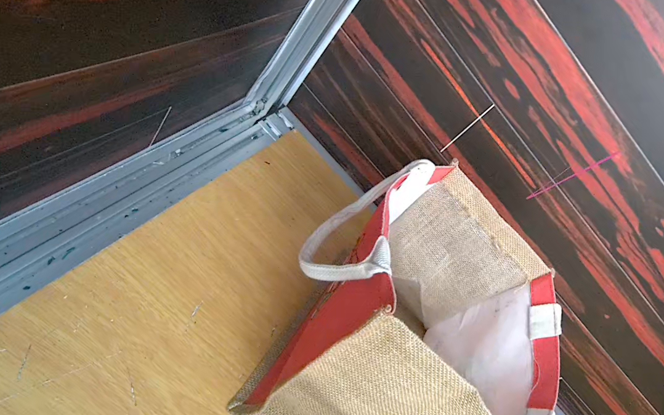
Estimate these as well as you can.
How far from the camera would you say the surface at <236, 413> is (centimetres)? Digits only.

44.3

How far from the camera would you say the surface at <191, 0> is (centimetres)? Digits only.

39.5

How far from the camera would you say the surface at <584, 36> is (centimetres)? Digits only.

41.5

How far from the camera would you say the surface at <655, 40> is (centimetres)? Digits only.

37.6

How far from the camera would you say the surface at <4, 43> is (centimetres)? Digits only.

31.1

How far from the camera would you say the surface at <433, 32> is (centimetres)? Digits only.

51.3

What distance separates the surface at <79, 152> from the camera (centimetres)? Digits only.

48.5

Next, the distance between the surface at <236, 413> and the surface at <191, 0>. Report lengths in centimetres. Digits only.

35.8

